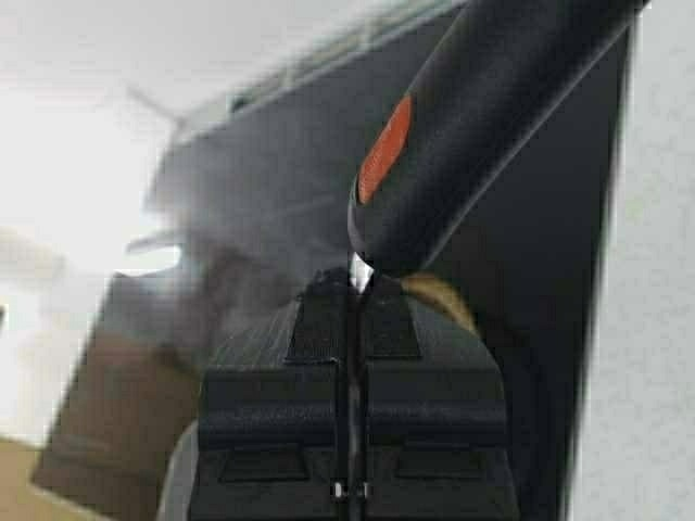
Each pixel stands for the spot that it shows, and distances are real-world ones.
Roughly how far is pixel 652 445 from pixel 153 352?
57.7cm

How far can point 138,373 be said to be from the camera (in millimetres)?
783

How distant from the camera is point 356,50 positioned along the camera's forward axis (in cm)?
74.3

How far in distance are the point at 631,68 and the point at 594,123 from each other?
0.044 meters

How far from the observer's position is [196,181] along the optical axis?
2.935 feet

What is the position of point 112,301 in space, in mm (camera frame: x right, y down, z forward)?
(-357, 79, 928)

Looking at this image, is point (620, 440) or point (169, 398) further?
point (169, 398)

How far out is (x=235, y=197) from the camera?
0.795 m

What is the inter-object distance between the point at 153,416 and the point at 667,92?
56.6 centimetres

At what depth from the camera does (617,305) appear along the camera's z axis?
0.396 meters

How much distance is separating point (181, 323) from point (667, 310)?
52.8 centimetres

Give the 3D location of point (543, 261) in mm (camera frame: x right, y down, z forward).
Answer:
(104, 12, 443)

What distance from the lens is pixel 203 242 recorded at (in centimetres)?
80.0

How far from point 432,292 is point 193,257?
419 mm

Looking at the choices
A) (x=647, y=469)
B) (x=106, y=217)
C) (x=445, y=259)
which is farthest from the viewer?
(x=106, y=217)

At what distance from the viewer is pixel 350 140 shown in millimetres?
671

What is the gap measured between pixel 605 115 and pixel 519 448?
223 millimetres

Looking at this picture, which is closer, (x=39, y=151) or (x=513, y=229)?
(x=513, y=229)

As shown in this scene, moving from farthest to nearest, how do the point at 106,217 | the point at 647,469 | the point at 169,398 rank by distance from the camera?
the point at 106,217 → the point at 169,398 → the point at 647,469

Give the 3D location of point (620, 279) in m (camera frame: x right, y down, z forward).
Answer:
(0.138, 0.022, 0.402)

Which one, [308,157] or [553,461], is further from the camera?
[308,157]

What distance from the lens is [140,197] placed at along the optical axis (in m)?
1.020

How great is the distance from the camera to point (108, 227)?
1.066m
